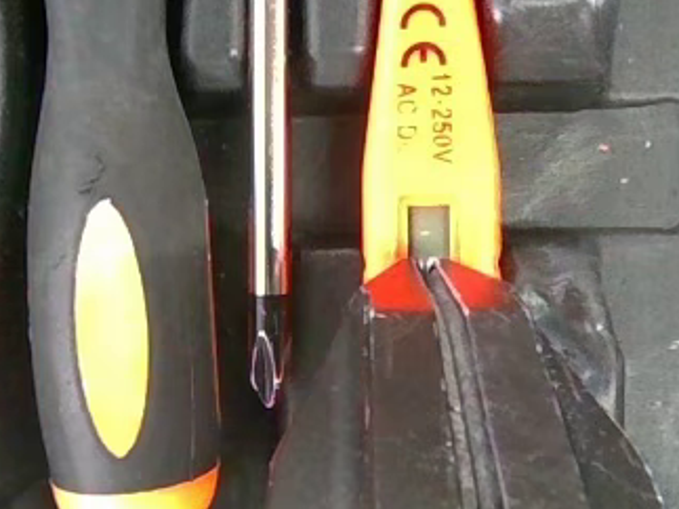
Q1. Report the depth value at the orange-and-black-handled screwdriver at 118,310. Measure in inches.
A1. 4.1 in

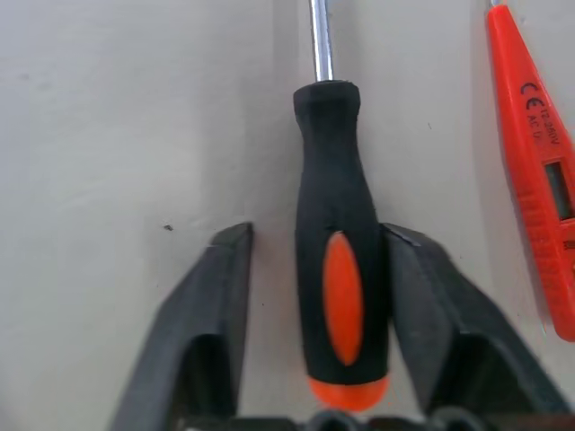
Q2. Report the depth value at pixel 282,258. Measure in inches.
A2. 4.1 in

